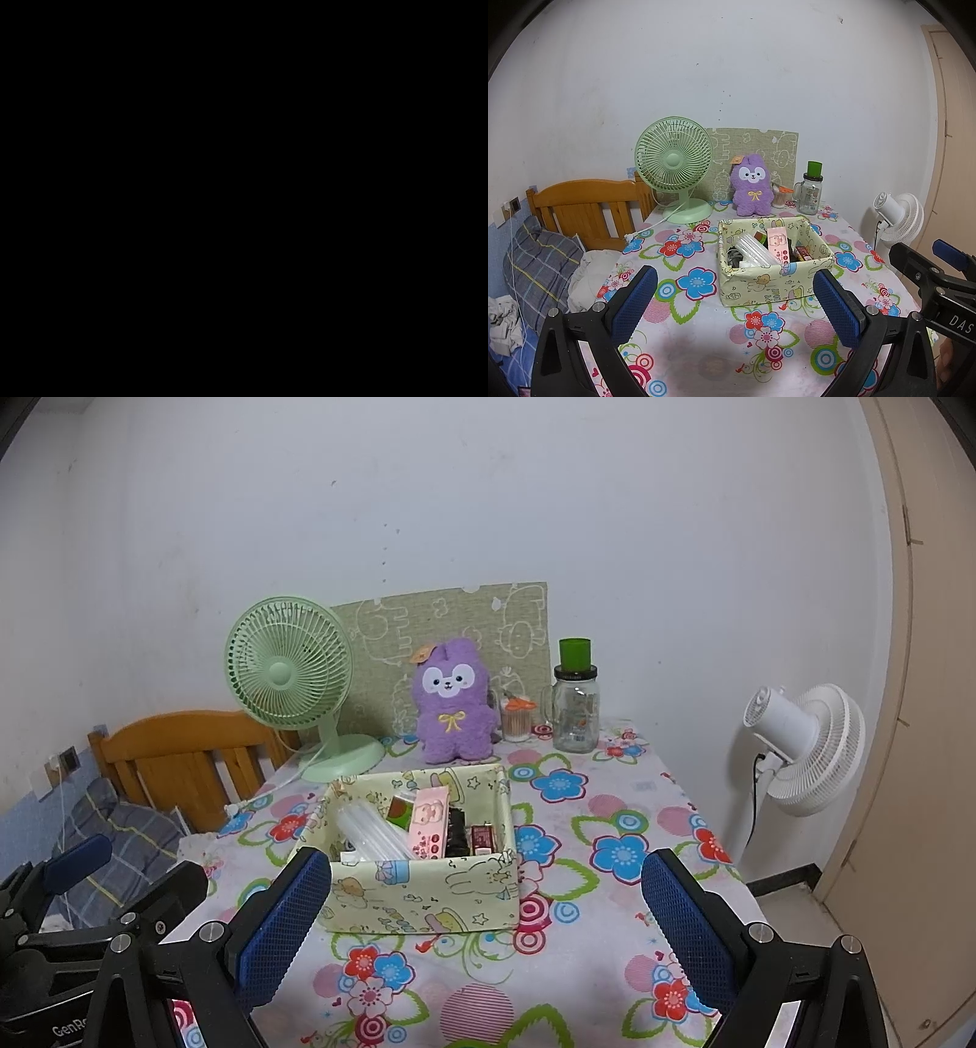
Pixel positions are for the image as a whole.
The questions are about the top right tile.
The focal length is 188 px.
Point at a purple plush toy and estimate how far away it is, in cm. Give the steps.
Location: (751, 189)
Endpoints: (733, 188), (771, 183)
Apparent span = √((771 − 733)² + (188 − 183)²) = 38 px
Real span ≈ 13.3 cm
Distance = focal length × real span ÷ apparent span = 188 × 13.3 ÷ 38 = 65.8 cm
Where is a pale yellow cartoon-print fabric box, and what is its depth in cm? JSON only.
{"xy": [772, 283], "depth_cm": 28.0}
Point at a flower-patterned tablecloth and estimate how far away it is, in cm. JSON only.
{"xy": [702, 330], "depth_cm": 26.3}
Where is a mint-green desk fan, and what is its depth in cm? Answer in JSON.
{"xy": [675, 164], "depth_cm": 45.6}
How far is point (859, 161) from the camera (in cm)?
70.3
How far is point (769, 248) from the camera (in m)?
0.36
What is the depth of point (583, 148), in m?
0.60
